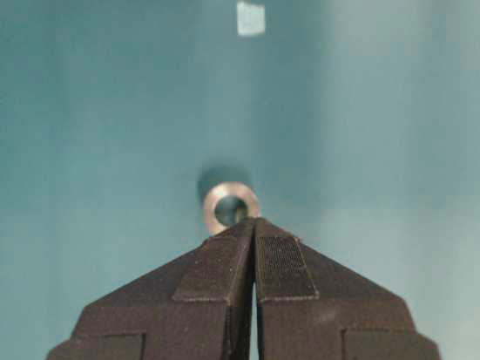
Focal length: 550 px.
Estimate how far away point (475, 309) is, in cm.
24.1
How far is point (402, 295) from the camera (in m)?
0.24
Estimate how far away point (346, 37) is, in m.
0.22
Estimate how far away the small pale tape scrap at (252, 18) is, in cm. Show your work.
Physical size ≈ 1.2 cm
Endpoints: (236, 18), (266, 18)
Apparent size = 266 - 236 = 30 px
Distance = focal length * physical size / apparent size = 550 * 1.2 / 30 = 22.0 cm
